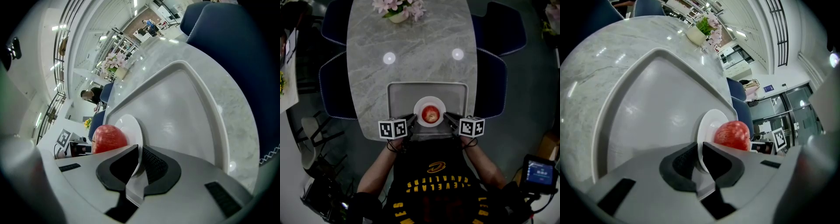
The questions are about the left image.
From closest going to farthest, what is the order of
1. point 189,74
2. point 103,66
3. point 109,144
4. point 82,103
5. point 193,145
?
point 193,145 → point 189,74 → point 109,144 → point 103,66 → point 82,103

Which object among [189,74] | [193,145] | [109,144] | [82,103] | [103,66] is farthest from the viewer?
[82,103]

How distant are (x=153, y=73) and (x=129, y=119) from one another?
16.6 centimetres

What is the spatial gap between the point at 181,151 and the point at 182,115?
4.9 cm

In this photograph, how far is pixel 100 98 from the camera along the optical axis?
73.2cm

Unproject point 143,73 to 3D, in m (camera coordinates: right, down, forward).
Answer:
(0.012, -0.163, 0.250)

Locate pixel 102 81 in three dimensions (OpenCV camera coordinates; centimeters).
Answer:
(-171.6, -143.9, 257.3)

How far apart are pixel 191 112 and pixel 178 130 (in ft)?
0.100

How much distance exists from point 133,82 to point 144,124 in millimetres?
231

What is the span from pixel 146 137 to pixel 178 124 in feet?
0.216

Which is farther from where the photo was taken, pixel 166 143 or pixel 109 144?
pixel 109 144

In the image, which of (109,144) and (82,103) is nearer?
(109,144)

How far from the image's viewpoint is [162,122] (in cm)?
10.7

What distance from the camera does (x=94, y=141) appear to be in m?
0.122

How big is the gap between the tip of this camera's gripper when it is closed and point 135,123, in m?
0.049

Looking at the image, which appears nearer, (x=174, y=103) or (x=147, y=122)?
(x=174, y=103)

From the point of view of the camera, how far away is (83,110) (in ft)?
13.855

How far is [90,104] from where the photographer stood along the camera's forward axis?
15.534 feet

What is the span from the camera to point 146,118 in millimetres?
139

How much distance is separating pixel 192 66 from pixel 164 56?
13.6cm

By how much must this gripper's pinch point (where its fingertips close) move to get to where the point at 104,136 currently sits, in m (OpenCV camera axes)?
(-0.067, -0.005, 0.016)

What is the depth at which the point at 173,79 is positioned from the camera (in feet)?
0.375

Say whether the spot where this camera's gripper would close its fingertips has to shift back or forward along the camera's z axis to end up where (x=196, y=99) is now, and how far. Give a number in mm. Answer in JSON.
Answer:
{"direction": "back", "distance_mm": 32}

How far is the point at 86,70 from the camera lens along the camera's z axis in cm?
202.7

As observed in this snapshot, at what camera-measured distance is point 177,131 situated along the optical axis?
3.28 inches

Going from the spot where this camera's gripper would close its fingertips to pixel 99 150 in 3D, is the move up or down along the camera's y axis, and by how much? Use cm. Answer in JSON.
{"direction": "down", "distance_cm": 2.3}

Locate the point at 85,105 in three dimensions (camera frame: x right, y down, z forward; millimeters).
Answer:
(-4448, -670, 4415)
